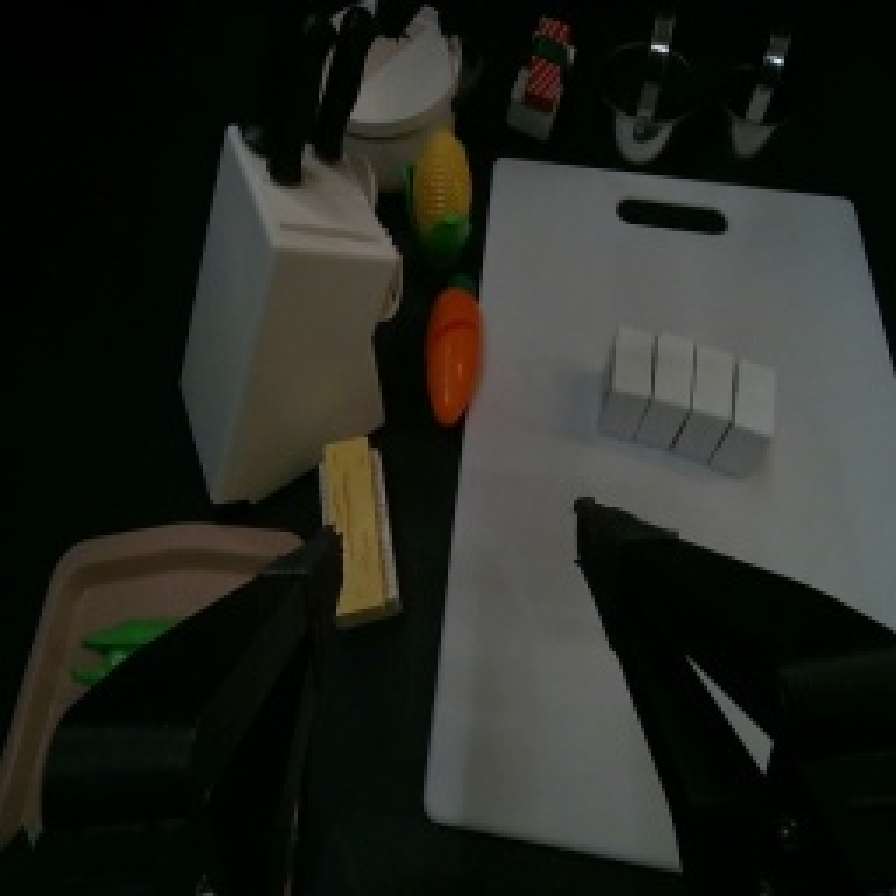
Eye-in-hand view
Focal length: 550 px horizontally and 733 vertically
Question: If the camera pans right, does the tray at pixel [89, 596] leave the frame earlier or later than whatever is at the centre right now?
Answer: earlier

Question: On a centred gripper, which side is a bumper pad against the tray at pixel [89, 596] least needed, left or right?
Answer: right

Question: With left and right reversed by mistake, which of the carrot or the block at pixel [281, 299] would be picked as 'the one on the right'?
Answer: the block

